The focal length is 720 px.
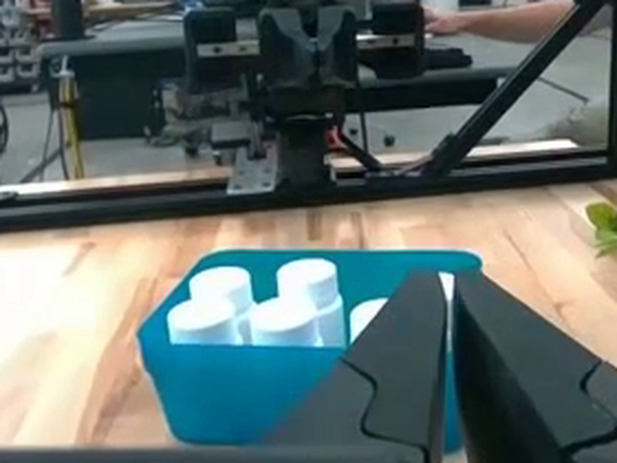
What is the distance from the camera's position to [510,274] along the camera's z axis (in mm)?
472

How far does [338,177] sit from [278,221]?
97mm

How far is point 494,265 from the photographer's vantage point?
0.483 m

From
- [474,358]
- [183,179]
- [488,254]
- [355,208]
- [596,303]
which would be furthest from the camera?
[183,179]

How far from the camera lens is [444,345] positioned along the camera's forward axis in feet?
0.257

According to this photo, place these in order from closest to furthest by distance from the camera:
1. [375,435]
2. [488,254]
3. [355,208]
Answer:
[375,435] < [488,254] < [355,208]

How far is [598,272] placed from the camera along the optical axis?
0.462 meters

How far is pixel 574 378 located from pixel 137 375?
0.371 metres

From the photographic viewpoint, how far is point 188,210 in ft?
2.028

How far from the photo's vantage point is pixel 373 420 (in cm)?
6.3

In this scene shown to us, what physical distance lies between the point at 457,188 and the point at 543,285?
18.2cm

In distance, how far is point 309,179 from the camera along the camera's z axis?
63.6 centimetres

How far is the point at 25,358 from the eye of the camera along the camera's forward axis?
440 millimetres

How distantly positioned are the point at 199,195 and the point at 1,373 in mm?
249

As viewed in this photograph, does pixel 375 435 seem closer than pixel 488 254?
Yes

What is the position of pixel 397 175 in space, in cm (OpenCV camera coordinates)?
(8.1, -5.1, 63.9)

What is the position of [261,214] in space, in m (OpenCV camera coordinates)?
(-0.037, -0.014, 0.597)

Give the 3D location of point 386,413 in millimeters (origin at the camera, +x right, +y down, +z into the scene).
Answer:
(7, 16, 64)

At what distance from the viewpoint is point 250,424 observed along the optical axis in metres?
0.363

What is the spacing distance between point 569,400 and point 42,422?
0.366 metres

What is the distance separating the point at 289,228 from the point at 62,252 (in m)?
0.171

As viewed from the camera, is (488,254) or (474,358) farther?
(488,254)
